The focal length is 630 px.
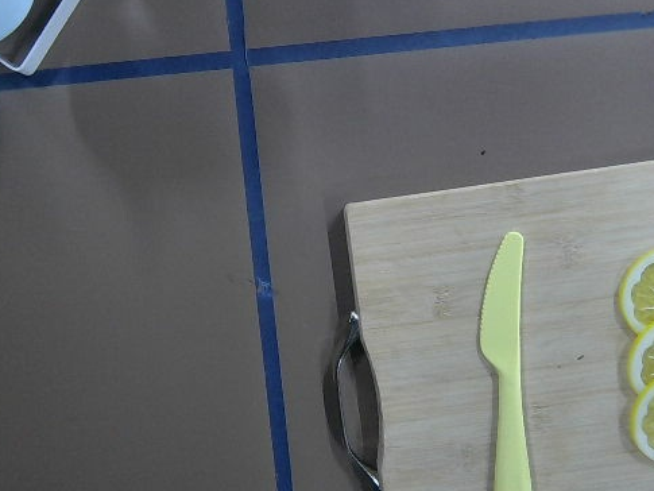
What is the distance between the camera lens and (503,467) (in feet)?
1.198

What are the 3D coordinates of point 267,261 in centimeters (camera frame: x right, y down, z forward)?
(-3.5, 0.9, 37.3)

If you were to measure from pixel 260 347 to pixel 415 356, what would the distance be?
0.092 m

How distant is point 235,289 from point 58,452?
0.147 meters

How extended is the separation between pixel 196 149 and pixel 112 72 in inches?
2.57

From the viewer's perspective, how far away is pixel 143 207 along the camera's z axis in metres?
0.372

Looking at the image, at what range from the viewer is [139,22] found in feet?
1.206

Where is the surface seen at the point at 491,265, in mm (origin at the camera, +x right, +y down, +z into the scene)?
(94, 11, 361)

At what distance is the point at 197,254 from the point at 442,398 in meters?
0.168

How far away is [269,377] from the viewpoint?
376 mm

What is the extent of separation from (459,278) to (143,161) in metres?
0.196

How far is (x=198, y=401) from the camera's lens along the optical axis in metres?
0.376

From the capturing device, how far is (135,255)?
373 mm

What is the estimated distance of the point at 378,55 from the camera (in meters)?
0.368

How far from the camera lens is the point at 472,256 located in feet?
1.184

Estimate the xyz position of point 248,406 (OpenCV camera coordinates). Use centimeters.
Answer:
(-4.7, 9.8, 37.6)

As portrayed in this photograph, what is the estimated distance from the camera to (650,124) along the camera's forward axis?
36.9 centimetres

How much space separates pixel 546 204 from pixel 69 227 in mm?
279
